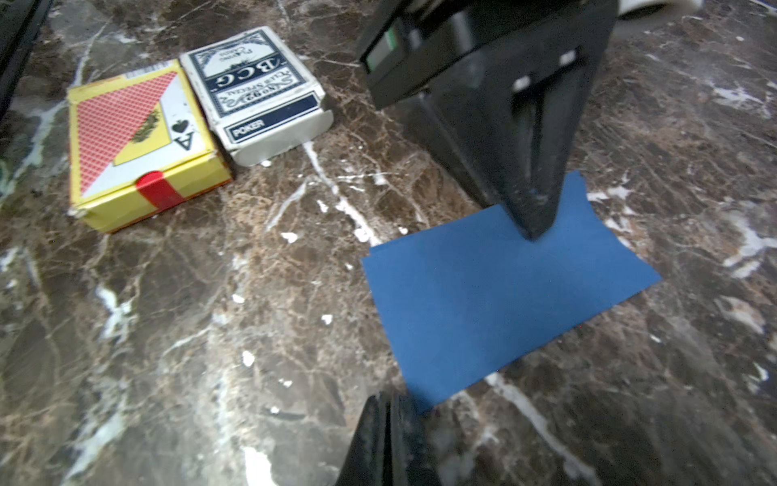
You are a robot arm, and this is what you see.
the dark blue rectangle @ (x=268, y=120) distance from fingertips = 14.8 cm
fingertip-to-blue paper @ (x=478, y=292) lateral offset = right: 4.1 cm
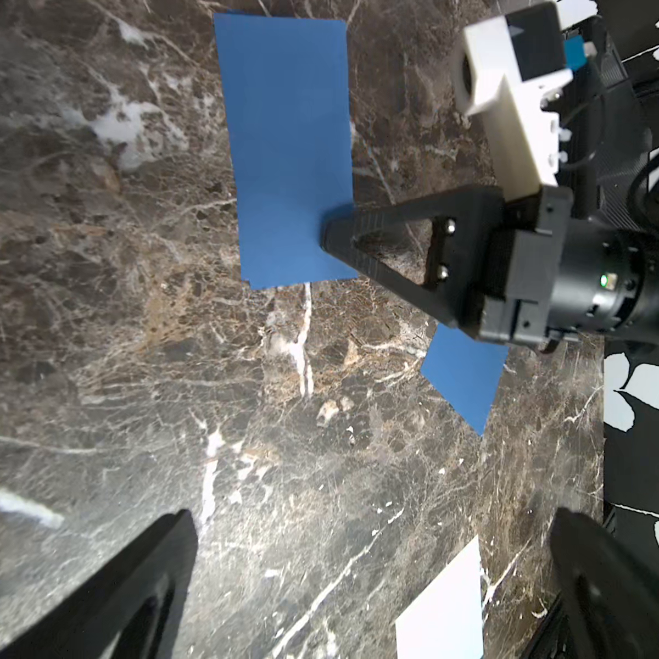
the small blue paper @ (x=463, y=362) distance from fingertips = 24.5 cm
